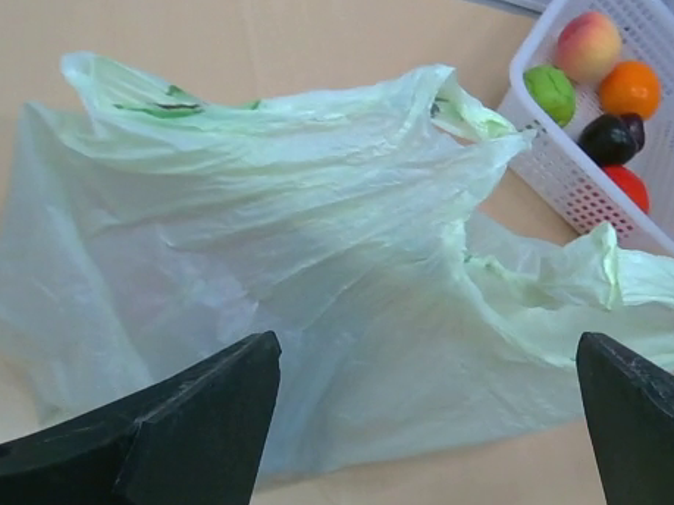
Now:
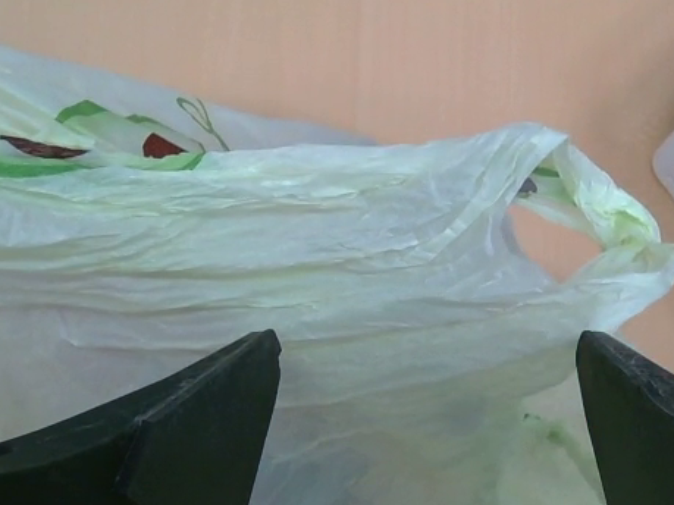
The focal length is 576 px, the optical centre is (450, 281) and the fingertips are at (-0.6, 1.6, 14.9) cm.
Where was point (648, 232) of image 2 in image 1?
[509, 130]
